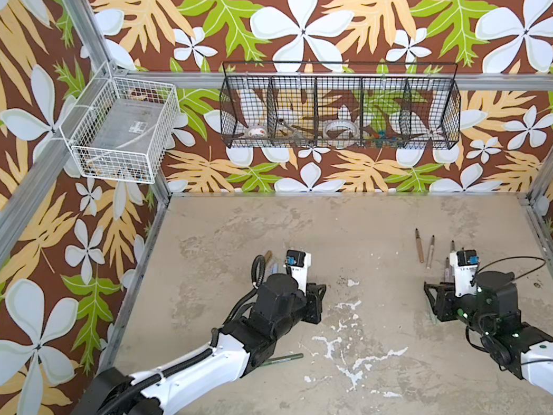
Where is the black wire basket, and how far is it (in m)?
(273, 105), 0.979 m
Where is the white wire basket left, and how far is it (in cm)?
(121, 129), 86.9 cm
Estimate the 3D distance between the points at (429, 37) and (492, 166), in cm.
47.3
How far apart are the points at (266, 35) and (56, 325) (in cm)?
75.3
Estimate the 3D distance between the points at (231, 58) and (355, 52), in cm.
29.4
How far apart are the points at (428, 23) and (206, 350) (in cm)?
80.3
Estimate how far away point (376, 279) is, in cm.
103.6
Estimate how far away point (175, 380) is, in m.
0.489
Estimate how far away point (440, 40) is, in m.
0.883
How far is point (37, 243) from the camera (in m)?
0.719
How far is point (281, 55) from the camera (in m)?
0.915
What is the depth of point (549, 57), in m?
0.923
